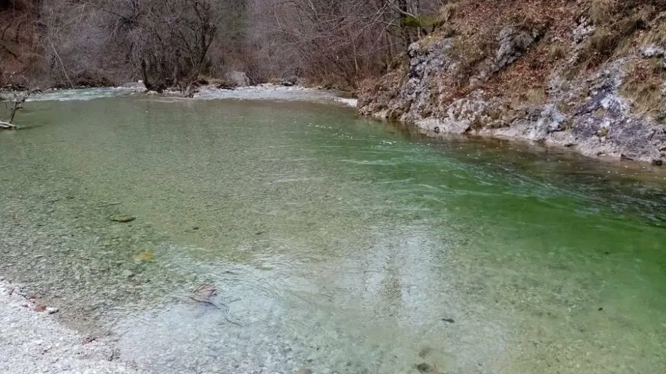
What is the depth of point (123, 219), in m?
5.11
